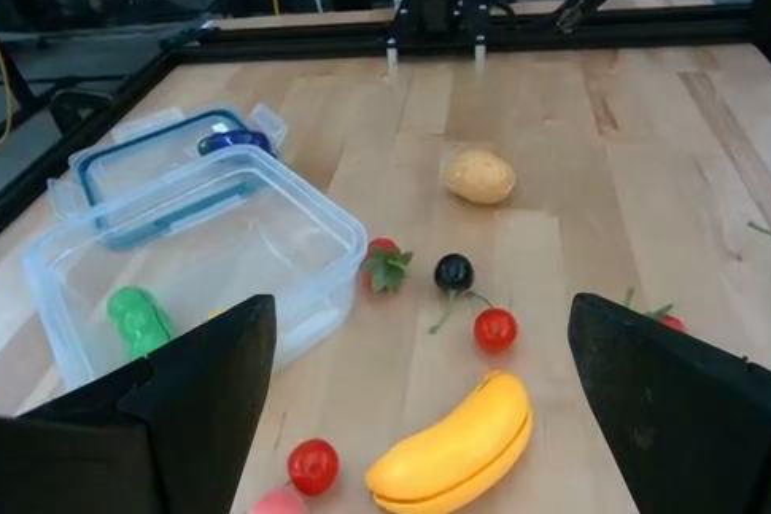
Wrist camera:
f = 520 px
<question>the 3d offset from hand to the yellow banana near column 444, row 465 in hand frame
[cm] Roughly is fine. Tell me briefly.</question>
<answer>About 2 cm right, 12 cm down and 8 cm forward.</answer>
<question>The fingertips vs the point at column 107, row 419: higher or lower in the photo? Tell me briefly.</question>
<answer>In the photo, the fingertips appear higher than the point at column 107, row 419.</answer>
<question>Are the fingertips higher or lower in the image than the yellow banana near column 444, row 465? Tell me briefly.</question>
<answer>The fingertips are higher in the image.</answer>
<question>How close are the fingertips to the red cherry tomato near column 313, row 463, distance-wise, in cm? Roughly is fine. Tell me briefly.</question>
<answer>Estimated at 17 cm.</answer>
